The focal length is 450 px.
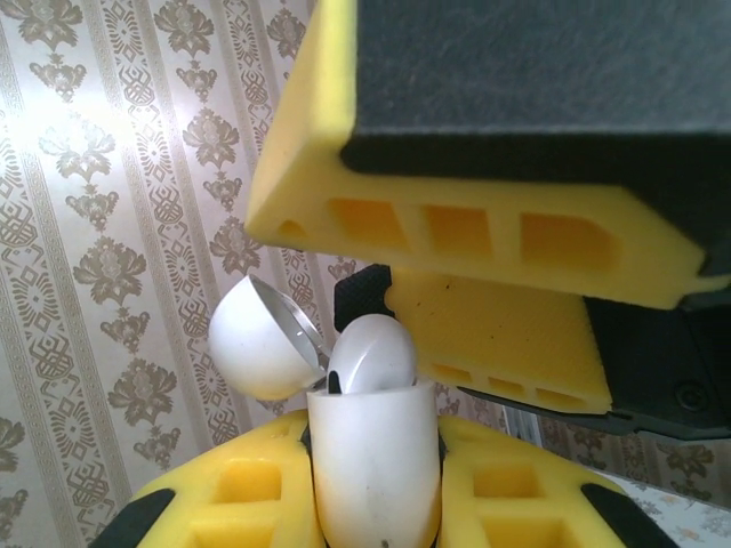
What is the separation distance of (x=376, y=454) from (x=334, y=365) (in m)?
0.016

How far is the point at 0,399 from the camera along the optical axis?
1.365 feet

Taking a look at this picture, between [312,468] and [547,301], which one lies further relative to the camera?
[547,301]

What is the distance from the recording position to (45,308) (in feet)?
1.440

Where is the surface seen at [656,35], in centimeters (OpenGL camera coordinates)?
(2.1, 1.8, -3.3)

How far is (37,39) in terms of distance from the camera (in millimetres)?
447

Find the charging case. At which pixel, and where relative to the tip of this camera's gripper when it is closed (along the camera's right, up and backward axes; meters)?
(375, 462), offset (-0.001, 0.006, 0.028)

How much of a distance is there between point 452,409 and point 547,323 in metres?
0.689

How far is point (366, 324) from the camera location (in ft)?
0.252

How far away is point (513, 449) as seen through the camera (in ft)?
0.246

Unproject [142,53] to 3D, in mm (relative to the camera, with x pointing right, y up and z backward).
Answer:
(-259, 252, -501)

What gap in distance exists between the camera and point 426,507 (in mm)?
69

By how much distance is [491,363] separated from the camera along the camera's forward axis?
9.4 cm

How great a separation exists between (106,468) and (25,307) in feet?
0.602

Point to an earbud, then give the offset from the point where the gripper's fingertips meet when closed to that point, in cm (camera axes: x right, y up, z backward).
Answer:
(371, 356), offset (-0.1, 2.1, 2.1)

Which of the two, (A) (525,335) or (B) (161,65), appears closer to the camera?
(A) (525,335)

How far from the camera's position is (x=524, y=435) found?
2.603 ft

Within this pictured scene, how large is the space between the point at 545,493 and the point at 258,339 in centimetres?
5.0

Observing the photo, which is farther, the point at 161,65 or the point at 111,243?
the point at 161,65
